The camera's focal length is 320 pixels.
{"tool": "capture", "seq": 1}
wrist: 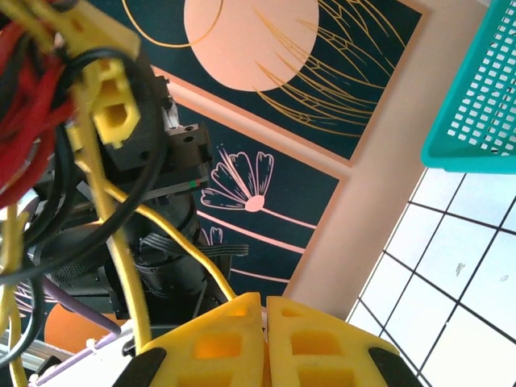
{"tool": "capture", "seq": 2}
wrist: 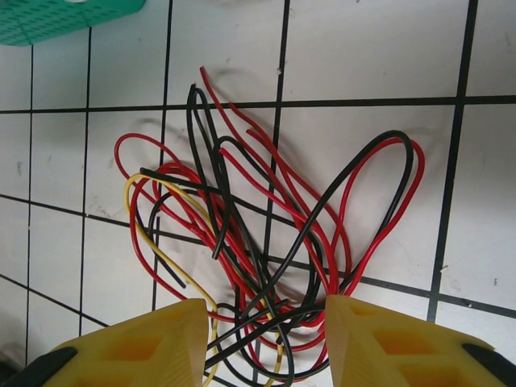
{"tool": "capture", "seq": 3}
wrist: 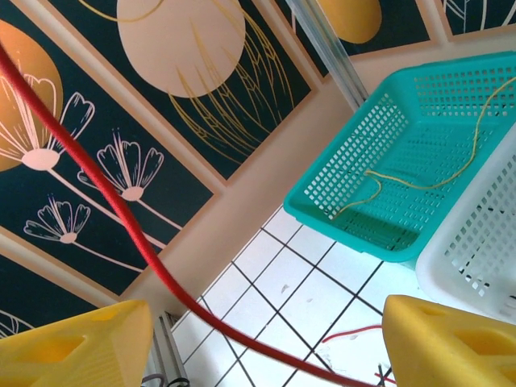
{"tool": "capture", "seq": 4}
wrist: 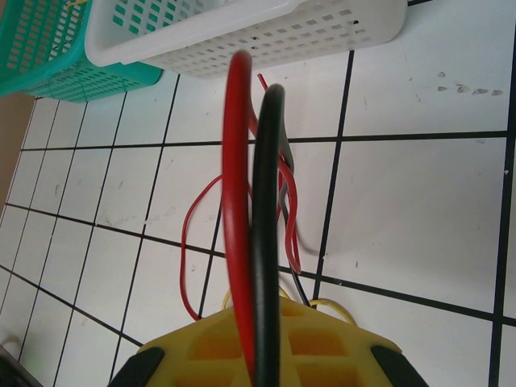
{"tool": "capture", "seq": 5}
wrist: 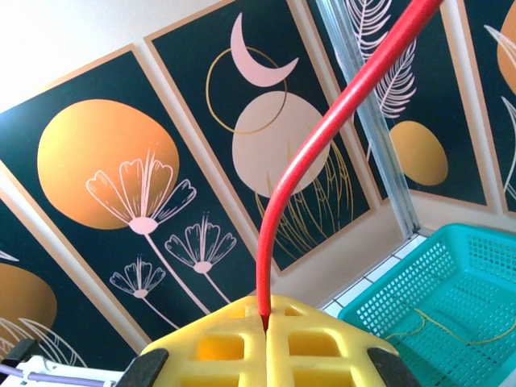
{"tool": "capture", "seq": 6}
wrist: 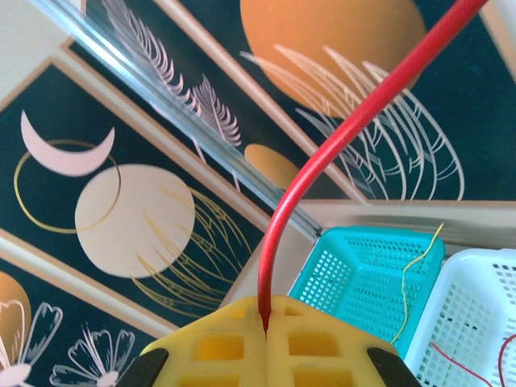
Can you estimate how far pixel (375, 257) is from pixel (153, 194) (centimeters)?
49.3
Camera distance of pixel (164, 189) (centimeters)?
73.3
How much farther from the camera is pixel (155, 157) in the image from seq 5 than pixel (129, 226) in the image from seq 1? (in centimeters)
48.7
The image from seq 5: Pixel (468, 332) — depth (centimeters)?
58.0
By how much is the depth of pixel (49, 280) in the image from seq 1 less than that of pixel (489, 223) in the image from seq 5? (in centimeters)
47.3
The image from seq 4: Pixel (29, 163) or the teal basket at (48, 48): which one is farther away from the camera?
pixel (29, 163)
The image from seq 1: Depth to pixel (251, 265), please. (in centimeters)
65.7
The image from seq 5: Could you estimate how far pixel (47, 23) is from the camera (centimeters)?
55.6
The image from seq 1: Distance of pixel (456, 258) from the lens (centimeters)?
41.6
